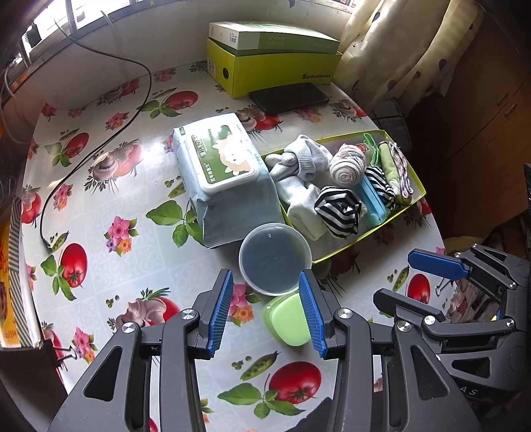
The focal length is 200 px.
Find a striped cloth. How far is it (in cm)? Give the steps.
Pixel: (338, 206)
Opposite edges: (332, 236), (341, 188)
Apparent span = √((341 − 332)² + (236 − 188)²) = 49 px
Physical span ≈ 5.8 cm
Distance = focal length × physical span ÷ apparent span = 200 × 5.8 ÷ 49 = 23.7 cm
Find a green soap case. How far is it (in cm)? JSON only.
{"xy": [282, 315], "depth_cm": 17.3}
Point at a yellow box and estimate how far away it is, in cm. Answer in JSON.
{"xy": [244, 74], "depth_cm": 29.9}
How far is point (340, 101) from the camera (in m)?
0.395
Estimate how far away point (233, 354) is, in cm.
20.5
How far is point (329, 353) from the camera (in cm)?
6.5
